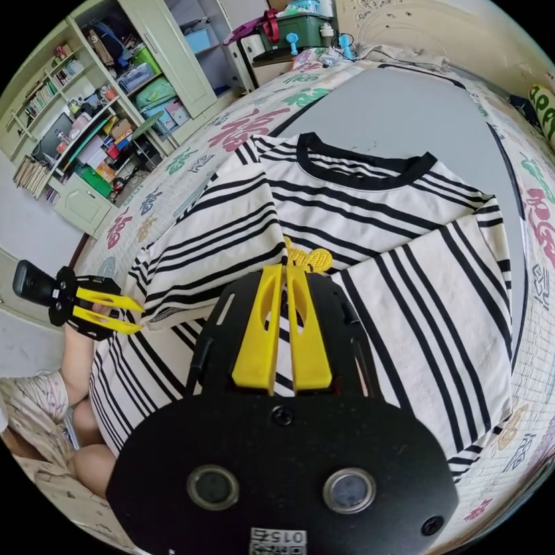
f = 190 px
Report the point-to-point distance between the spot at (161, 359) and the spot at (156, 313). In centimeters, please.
6.2
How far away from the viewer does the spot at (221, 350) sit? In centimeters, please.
7.0
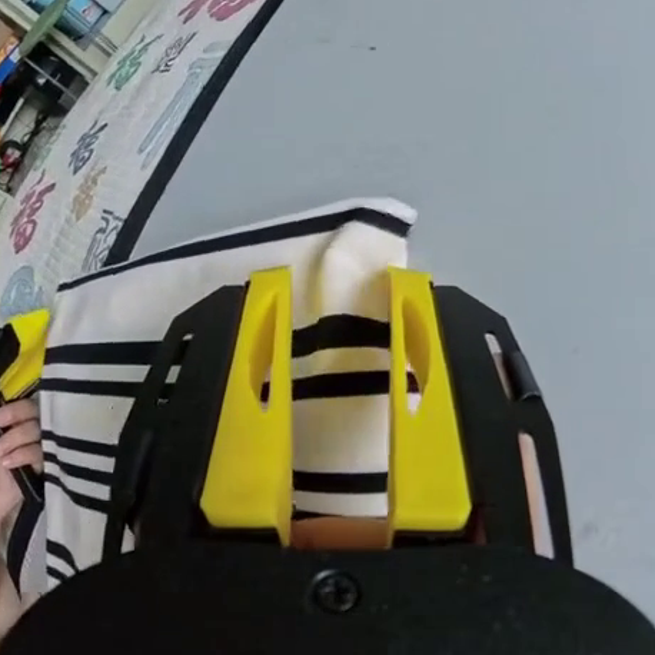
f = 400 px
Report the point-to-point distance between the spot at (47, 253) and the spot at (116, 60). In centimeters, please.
36.6
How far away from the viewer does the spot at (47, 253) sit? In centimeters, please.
39.7
